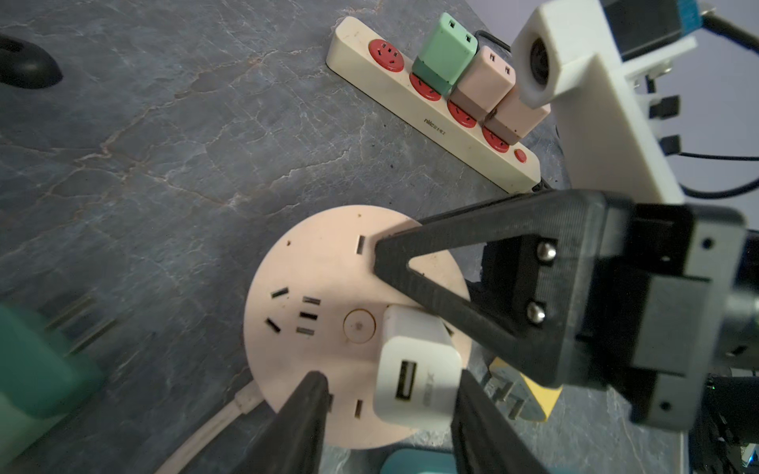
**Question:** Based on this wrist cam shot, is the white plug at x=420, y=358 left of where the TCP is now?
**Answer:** No

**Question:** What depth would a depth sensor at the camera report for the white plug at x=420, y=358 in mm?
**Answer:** 78

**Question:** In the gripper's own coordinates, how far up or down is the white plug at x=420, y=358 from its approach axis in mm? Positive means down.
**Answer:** -23

